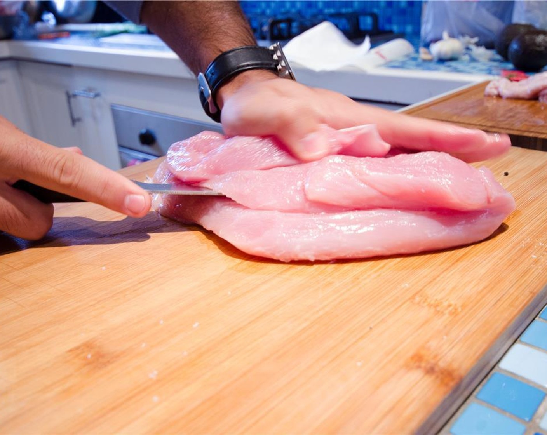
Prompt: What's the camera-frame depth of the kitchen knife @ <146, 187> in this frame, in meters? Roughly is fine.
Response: 0.53 meters from the camera.

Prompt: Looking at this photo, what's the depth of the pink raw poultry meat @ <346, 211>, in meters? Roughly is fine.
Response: About 0.52 meters from the camera.

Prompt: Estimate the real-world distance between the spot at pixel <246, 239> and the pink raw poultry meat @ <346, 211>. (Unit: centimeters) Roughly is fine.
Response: roughly 7 centimeters

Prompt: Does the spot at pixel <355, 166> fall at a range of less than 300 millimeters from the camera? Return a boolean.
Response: false

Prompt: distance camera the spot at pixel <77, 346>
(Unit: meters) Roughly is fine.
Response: Estimated at 0.44 meters.

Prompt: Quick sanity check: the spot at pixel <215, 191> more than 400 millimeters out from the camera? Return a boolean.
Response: true

